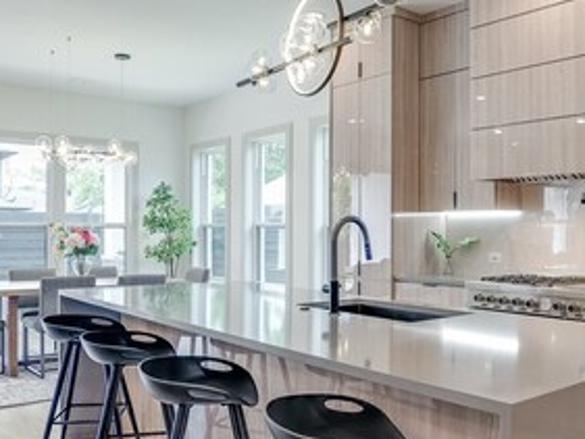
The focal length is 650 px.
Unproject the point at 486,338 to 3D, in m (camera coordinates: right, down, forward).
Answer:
(0.64, 0.39, 2.07)

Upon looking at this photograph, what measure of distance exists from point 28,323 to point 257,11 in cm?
327

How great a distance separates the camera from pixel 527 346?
6.31ft

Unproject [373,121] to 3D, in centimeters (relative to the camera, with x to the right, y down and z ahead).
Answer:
(65, -76, 507)

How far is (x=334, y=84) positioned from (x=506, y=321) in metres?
3.47

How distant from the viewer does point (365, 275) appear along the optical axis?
5093 millimetres

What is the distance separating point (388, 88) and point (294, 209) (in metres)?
2.30

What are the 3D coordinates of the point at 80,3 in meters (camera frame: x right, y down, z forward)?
(-1.56, -1.61, 5.06)

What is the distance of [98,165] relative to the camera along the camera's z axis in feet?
27.8

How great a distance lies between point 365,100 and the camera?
5.17m

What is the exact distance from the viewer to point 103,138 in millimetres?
8496

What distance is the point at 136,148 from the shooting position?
344 inches

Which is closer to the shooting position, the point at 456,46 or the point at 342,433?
the point at 342,433

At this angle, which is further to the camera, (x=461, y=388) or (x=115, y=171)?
(x=115, y=171)

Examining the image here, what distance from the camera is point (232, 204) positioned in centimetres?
797

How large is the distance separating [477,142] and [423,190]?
0.80 meters

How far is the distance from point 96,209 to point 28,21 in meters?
3.34

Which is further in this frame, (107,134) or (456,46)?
(107,134)

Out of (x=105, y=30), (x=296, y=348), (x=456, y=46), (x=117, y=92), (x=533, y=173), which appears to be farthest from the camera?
(x=117, y=92)

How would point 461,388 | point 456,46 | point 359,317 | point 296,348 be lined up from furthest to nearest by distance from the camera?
point 456,46, point 359,317, point 296,348, point 461,388

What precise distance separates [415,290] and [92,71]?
14.6 feet

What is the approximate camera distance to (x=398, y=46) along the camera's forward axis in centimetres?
500

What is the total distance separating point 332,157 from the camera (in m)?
5.47
